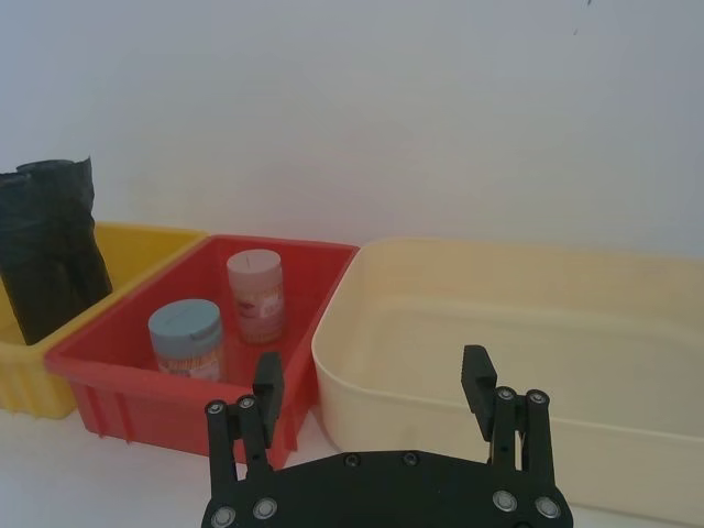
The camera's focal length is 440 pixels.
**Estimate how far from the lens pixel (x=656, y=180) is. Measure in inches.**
17.5

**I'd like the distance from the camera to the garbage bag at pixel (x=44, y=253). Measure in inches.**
15.7

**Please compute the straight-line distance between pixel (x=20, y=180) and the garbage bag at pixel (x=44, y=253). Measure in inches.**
2.6

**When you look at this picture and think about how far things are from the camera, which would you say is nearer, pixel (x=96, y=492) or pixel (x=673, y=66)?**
pixel (x=96, y=492)

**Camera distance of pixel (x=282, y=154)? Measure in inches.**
20.4

